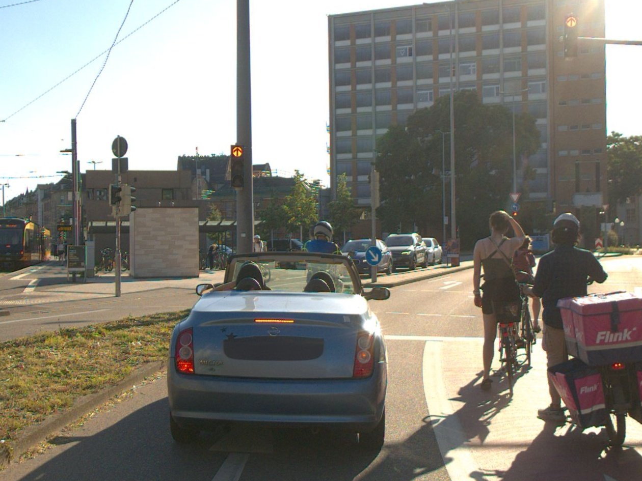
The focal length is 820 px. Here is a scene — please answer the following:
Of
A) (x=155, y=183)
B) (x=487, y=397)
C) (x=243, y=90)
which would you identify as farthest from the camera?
(x=155, y=183)

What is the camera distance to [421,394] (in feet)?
27.8

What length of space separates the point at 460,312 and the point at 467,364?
7427 mm

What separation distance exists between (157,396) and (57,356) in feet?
7.03

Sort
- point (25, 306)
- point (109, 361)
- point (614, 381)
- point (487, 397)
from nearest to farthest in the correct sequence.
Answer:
point (614, 381)
point (487, 397)
point (109, 361)
point (25, 306)

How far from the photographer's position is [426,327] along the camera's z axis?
14683 millimetres

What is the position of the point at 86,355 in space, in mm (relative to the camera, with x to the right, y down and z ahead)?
(-2799, 1313, 9684)

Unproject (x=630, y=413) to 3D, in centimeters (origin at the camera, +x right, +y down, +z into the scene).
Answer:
(230, 123, 631)

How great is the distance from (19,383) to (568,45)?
43.4 ft

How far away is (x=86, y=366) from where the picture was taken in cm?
890

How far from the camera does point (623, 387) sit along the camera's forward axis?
6290mm

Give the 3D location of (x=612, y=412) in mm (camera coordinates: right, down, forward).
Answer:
(2141, 1207, 6207)

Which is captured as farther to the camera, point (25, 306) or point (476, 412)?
point (25, 306)

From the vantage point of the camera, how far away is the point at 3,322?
52.4ft

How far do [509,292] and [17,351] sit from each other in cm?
574

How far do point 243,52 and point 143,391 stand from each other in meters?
9.61

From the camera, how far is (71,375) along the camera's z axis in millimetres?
8259

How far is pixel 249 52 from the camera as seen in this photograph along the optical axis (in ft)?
53.9

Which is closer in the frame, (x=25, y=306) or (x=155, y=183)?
(x=25, y=306)

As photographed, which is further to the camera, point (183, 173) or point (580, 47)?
point (183, 173)

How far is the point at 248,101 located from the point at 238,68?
659mm

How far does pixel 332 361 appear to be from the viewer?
5.76 metres

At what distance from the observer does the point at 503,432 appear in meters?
6.82
